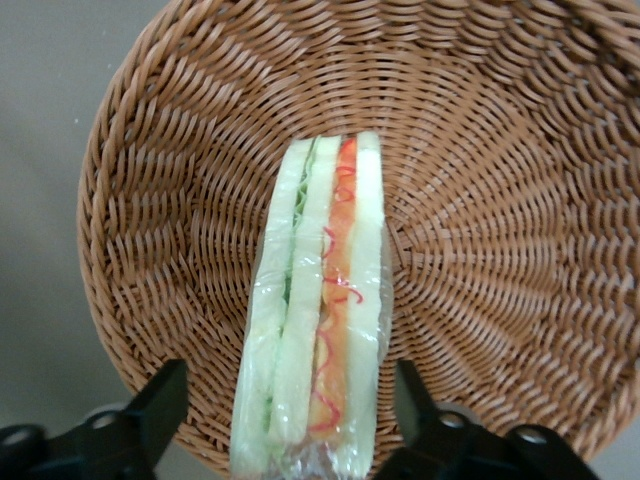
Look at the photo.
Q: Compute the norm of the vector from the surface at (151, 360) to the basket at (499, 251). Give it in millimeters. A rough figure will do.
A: around 202 mm
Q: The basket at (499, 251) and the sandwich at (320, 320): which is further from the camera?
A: the basket
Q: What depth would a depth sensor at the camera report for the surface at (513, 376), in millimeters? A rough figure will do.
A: around 226 mm
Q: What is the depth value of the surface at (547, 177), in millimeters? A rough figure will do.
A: around 206 mm
